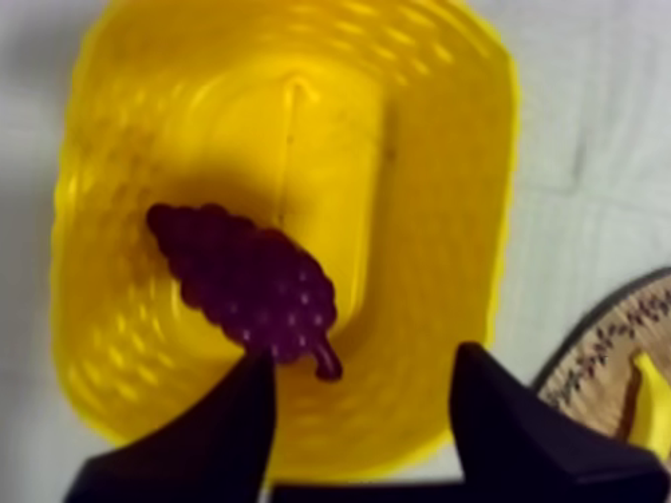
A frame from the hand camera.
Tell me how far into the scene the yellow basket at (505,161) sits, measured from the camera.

20.7 cm

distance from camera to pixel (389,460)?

21.8 cm

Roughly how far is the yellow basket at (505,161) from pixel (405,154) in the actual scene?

10.3 cm

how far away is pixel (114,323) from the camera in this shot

24.4 cm

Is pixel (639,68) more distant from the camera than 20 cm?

yes

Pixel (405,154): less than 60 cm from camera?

yes

